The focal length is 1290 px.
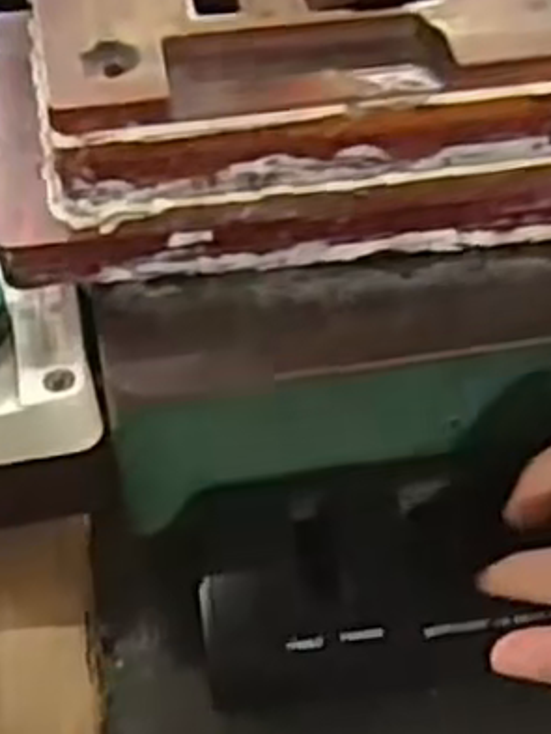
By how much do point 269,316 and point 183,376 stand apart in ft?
0.097

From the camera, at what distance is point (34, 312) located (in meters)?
0.357

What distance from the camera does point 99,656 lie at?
13.73 inches

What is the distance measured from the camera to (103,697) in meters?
0.345

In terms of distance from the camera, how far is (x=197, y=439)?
340 mm

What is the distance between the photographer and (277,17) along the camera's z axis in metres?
0.341

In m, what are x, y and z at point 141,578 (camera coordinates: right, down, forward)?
(-0.039, 0.061, 0.371)

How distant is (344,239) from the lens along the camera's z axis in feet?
1.149

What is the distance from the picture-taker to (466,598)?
338 millimetres

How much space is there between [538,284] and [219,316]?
8.7cm

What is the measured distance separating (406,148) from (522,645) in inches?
5.23

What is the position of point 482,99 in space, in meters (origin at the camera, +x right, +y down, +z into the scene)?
(0.054, -0.069, 0.338)

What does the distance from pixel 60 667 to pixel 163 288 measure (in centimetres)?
10.5

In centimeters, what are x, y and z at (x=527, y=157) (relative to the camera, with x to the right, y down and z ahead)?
(6.9, -5.7, 35.2)

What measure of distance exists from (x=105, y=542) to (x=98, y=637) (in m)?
0.035

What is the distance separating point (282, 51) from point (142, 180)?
0.165ft

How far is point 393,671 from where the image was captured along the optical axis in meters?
0.331

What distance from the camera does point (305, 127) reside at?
333 mm
